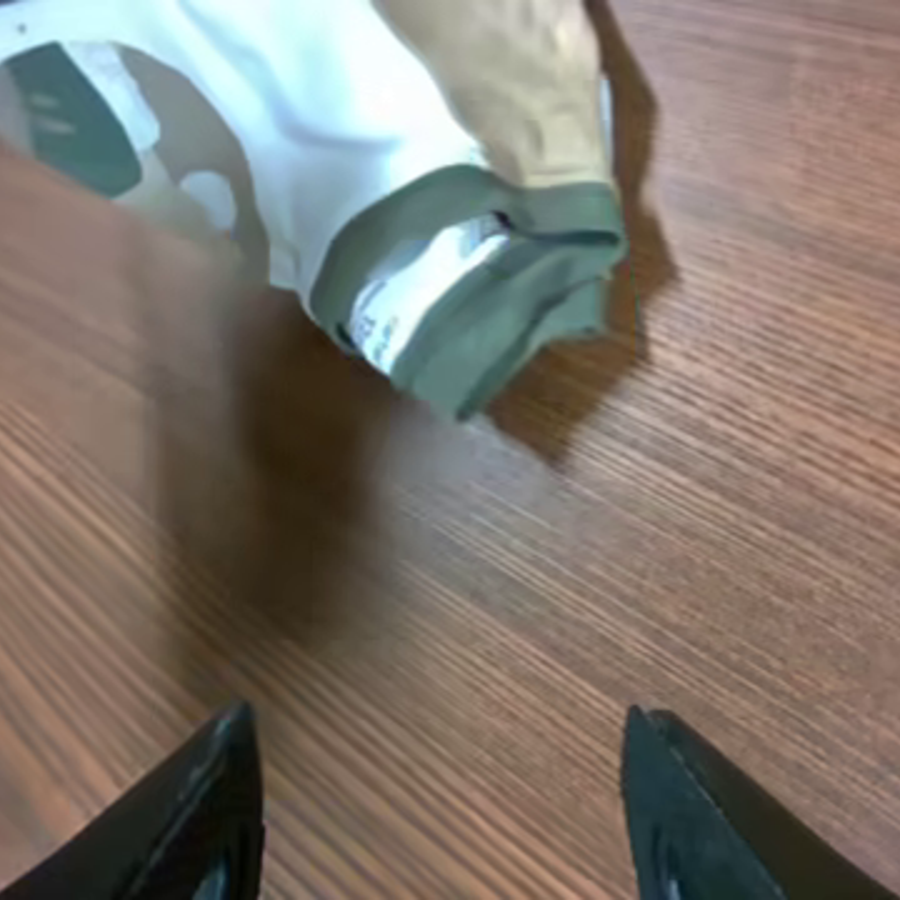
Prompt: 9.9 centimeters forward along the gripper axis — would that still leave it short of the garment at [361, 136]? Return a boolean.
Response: True

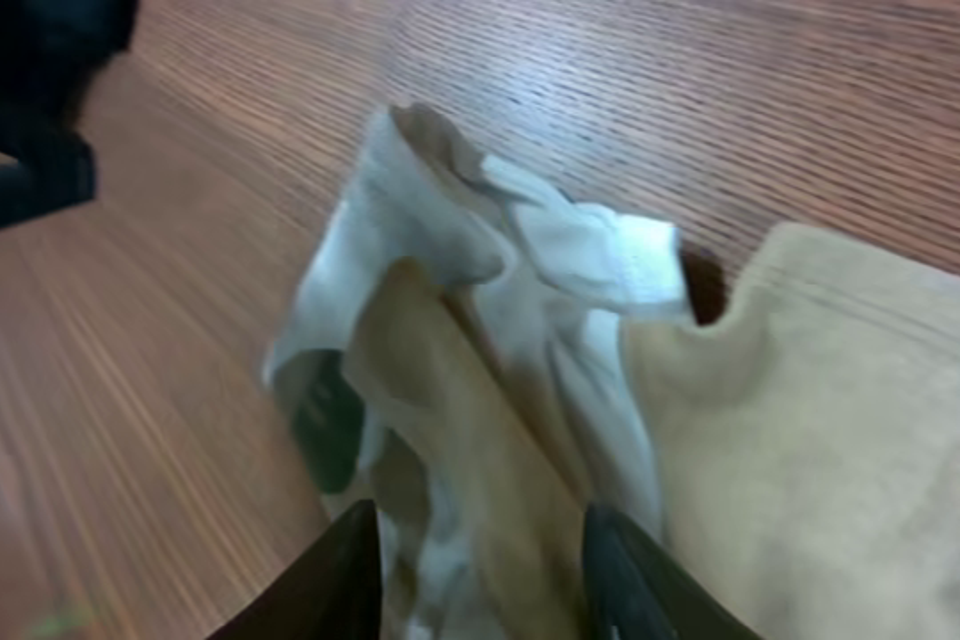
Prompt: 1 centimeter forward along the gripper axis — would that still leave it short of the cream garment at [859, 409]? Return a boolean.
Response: True

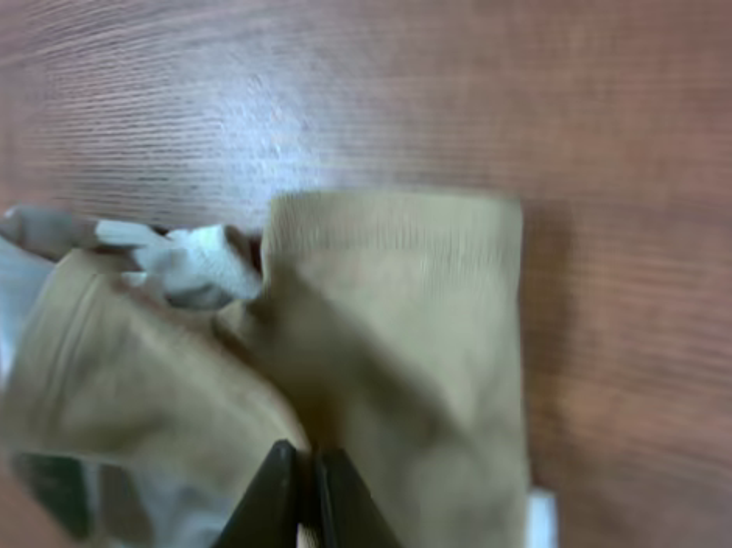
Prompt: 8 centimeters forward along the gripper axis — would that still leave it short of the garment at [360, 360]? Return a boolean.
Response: False

